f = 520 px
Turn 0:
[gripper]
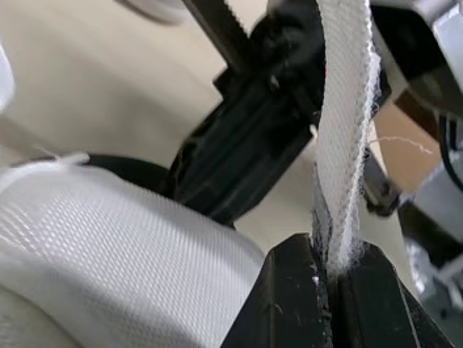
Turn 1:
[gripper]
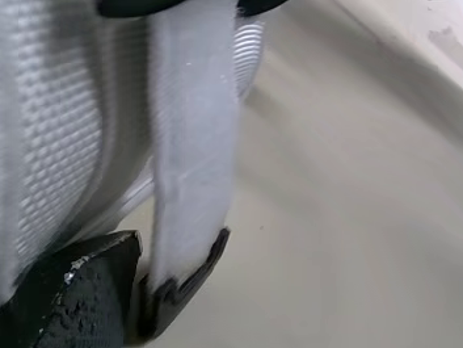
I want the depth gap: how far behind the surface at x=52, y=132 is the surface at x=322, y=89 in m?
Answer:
0.152
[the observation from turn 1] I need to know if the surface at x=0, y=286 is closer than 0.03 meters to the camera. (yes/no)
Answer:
no
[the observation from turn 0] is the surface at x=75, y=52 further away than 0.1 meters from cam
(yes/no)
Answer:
yes
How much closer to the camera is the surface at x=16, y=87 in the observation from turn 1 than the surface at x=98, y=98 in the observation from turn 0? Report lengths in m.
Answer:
0.196
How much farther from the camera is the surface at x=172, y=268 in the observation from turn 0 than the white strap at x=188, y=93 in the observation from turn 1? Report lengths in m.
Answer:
0.041
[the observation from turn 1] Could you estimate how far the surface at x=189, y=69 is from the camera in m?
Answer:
0.074
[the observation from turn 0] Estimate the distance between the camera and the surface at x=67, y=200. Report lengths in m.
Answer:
0.113
